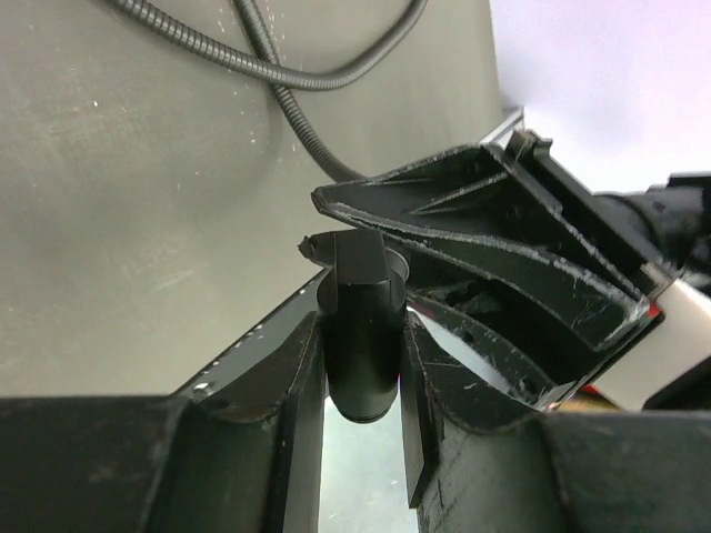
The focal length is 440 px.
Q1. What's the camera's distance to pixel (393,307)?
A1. Looks like 11.7 centimeters.

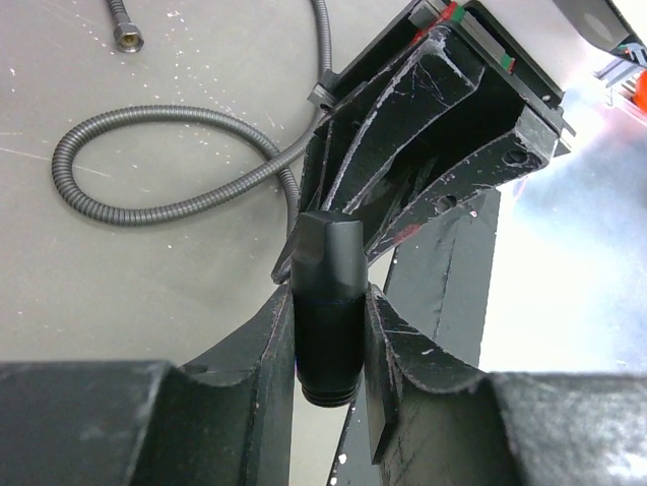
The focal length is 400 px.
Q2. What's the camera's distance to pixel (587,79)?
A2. Looks like 68.1 centimeters.

